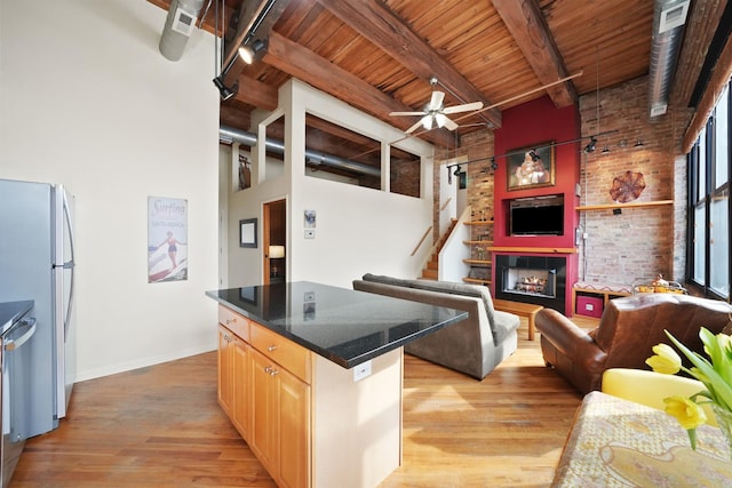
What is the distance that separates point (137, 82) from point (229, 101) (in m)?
2.12

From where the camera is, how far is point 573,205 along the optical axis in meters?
5.04

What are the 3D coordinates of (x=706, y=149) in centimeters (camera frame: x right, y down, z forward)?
(432, -121, 365)

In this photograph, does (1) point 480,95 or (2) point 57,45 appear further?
(1) point 480,95

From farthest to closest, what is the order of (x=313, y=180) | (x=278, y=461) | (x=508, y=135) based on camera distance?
(x=508, y=135), (x=313, y=180), (x=278, y=461)

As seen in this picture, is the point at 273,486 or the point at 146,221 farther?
the point at 146,221

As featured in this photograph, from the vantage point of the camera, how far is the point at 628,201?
482 cm

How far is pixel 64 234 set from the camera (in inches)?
85.2

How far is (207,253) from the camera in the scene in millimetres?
3613

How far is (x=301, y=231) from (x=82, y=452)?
126 inches

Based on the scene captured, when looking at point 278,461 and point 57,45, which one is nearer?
point 278,461

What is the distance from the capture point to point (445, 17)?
3.37 meters

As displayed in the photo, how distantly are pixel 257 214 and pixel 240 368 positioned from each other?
3.87 m

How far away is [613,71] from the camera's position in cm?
449

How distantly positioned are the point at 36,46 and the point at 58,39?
20cm

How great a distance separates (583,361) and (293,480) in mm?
2317

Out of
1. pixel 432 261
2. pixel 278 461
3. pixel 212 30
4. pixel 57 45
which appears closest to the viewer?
pixel 278 461

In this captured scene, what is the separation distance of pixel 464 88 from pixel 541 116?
1.80 m

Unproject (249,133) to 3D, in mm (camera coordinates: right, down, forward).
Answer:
(-2146, -2051, 5312)

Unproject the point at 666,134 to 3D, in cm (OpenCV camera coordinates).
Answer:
(476, -174, 456)

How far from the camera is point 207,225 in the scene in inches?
142

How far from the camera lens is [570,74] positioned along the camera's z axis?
177 inches

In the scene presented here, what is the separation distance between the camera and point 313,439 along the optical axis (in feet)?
4.14
